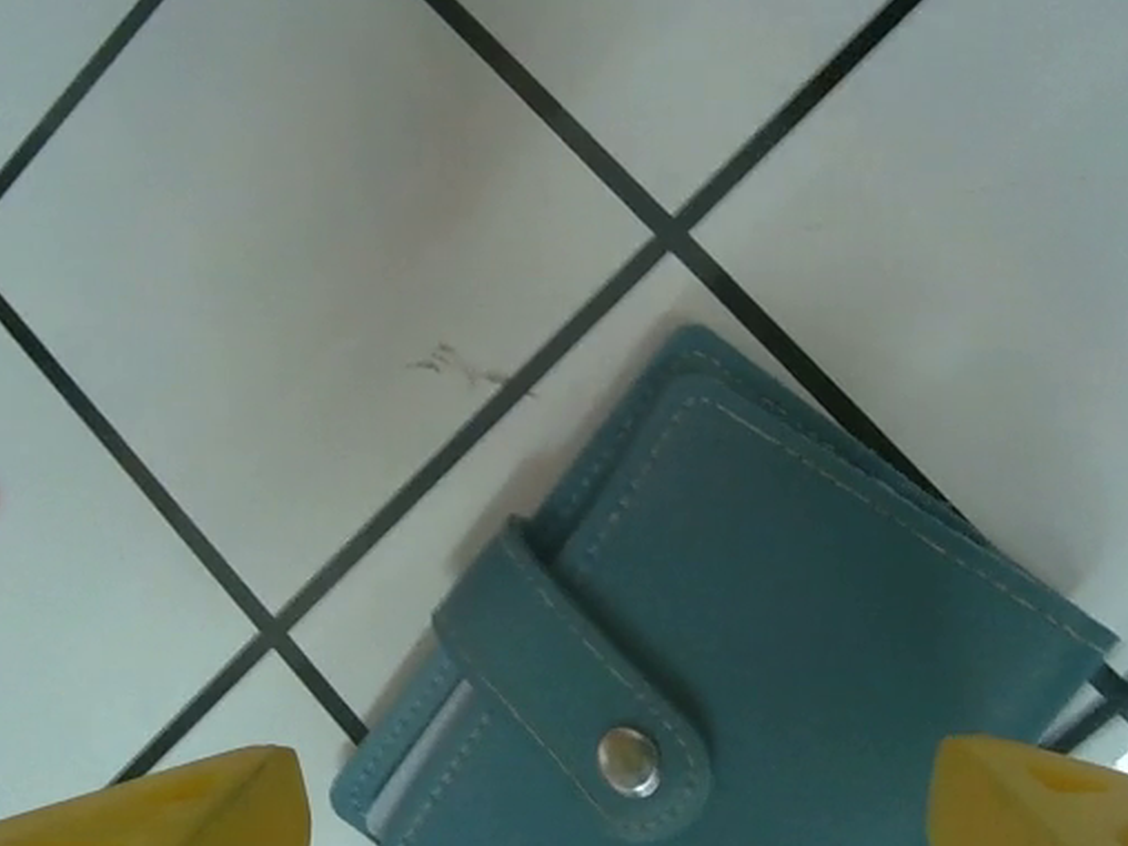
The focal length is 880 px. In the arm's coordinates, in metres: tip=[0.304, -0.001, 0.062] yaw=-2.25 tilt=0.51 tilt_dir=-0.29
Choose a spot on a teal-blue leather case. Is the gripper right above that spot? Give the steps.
Teal-blue leather case: pixel (733, 589)
Where the gripper would land: (666, 700)
Error right in the image ≈ 0.009 m
Error up in the image ≈ 0.015 m
Image right, in the arm's axes = (cos(yaw), sin(yaw)) = (cos(-2.25), sin(-2.25)) = (-0.628, -0.778)
Image up, in the arm's axes = (-sin(yaw), cos(yaw)) = (0.778, -0.628)
Move = error right · image right + error up · image up = 0.009 · (-0.628, -0.778) + 0.015 · (0.778, -0.628) = (0.006, -0.016) m
New position = tip + move = (0.304, -0.001) + (0.006, -0.016) = (0.310, -0.017) m
Length of the move = √(0.006² + (-0.016)²) = 0.017 m
Lined up (within 0.02 m)? 0.017 < 0.02, so yes
